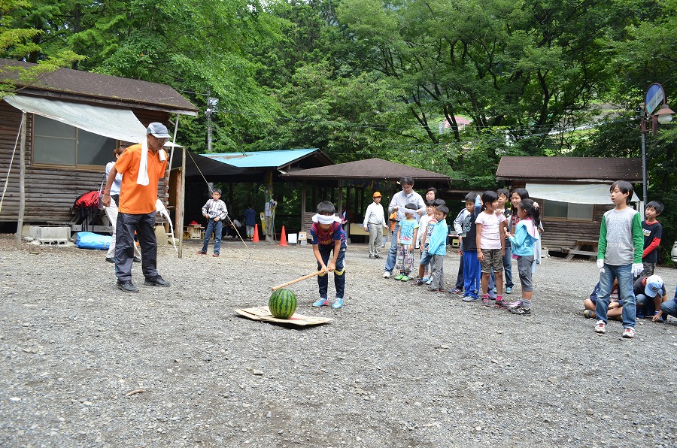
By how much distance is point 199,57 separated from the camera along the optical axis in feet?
65.6

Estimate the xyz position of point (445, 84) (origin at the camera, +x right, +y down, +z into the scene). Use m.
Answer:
(5.62, -7.31, 29.53)

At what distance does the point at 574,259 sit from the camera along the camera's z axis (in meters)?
20.4

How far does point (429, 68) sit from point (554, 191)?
11.6 m

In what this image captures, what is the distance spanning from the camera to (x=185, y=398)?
3719 millimetres

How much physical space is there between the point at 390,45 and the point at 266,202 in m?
14.7

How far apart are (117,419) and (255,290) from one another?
478 centimetres

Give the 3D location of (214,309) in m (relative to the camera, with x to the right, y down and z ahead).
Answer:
(-1.40, 0.97, 6.38)

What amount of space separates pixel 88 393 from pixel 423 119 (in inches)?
1200

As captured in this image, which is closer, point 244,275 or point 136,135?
point 244,275

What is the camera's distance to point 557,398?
4328 mm

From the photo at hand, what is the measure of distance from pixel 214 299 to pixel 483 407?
393cm

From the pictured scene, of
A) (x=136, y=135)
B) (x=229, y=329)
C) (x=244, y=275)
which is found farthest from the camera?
(x=136, y=135)

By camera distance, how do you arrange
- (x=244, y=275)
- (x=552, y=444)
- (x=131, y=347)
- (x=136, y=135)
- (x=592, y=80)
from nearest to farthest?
(x=552, y=444) < (x=131, y=347) < (x=244, y=275) < (x=136, y=135) < (x=592, y=80)

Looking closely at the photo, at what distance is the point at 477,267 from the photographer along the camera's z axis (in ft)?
28.5

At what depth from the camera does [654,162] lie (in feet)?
75.5

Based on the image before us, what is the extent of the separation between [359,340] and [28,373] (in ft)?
9.59

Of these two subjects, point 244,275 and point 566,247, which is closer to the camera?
point 244,275

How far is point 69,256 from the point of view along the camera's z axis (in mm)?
10234

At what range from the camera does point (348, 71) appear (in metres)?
32.0

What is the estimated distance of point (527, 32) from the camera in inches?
1080

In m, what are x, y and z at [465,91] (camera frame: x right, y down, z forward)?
(6.61, -6.93, 29.41)

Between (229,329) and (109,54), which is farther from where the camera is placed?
(109,54)
